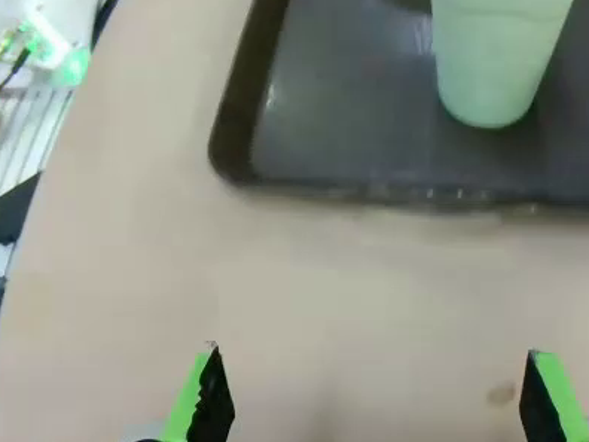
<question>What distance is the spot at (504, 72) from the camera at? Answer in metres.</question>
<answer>It's 0.269m away.</answer>
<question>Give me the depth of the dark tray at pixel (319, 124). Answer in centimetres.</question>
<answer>The depth is 35.9cm.</answer>
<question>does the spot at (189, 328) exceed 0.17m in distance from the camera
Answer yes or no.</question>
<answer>yes</answer>
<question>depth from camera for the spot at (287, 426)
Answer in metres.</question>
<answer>Somewhere near 0.293m.</answer>
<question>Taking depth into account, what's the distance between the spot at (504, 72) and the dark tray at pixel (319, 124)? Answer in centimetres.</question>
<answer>13.3cm or so.</answer>
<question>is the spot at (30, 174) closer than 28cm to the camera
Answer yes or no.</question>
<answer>no</answer>
